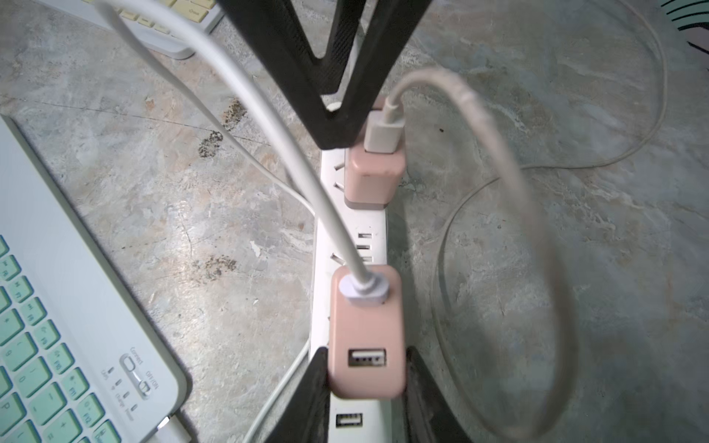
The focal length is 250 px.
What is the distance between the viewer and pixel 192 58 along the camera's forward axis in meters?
0.21

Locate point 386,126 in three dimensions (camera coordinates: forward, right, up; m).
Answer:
(0.095, 0.010, 0.033)

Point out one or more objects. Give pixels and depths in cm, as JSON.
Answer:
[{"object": "white power strip", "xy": [367, 237], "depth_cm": 13.0}]

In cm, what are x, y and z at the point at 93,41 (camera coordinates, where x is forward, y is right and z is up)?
(21.1, -22.8, 14.1)

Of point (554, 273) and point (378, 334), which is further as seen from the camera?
point (554, 273)

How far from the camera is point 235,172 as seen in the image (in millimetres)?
182

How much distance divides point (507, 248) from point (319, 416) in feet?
0.51

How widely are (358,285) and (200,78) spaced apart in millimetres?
221

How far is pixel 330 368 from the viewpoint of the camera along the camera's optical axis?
0.260ft

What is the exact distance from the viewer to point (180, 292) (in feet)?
0.52

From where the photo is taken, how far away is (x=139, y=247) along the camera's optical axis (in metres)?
0.17

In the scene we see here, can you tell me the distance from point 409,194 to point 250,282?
122 millimetres

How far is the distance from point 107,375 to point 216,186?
12.0 cm

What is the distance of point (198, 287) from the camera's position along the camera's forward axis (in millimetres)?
160

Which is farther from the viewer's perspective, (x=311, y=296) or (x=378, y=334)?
(x=311, y=296)

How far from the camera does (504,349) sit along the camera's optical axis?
15.5 cm

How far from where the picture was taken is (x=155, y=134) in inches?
7.43

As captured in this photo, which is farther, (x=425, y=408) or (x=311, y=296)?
(x=311, y=296)
